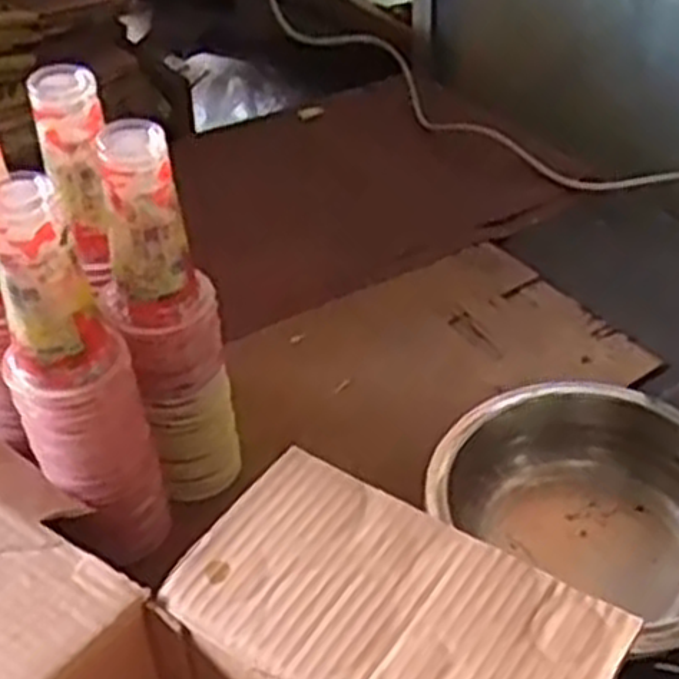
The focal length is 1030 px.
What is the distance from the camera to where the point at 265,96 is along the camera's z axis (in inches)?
69.71

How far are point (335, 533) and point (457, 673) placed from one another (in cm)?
10.5

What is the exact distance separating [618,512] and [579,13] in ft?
2.334

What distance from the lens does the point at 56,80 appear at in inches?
25.97

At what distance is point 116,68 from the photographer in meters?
1.190

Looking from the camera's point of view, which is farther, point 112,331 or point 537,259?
point 537,259

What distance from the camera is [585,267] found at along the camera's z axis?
96.8 centimetres

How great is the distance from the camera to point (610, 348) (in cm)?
89.0

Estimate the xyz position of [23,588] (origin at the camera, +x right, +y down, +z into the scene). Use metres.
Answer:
(-0.167, 0.132, 0.551)

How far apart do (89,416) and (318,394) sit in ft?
0.807

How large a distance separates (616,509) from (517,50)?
2.505 ft

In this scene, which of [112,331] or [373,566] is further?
[112,331]

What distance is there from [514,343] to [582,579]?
0.884ft

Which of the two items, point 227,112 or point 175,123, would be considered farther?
point 227,112

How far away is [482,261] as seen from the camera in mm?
959

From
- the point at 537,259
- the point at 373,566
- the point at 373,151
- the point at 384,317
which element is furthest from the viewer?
the point at 373,151

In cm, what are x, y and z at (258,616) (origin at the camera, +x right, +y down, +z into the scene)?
(-4.2, 14.4, 52.9)

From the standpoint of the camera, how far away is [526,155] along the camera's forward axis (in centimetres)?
111.4

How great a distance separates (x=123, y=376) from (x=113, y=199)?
0.111m

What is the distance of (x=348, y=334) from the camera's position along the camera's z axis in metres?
0.891

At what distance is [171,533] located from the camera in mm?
743

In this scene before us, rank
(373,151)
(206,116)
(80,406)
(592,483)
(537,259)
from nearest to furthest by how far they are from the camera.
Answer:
(80,406)
(592,483)
(537,259)
(373,151)
(206,116)

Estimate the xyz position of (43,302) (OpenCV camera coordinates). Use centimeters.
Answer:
(-16.4, -2.0, 59.0)
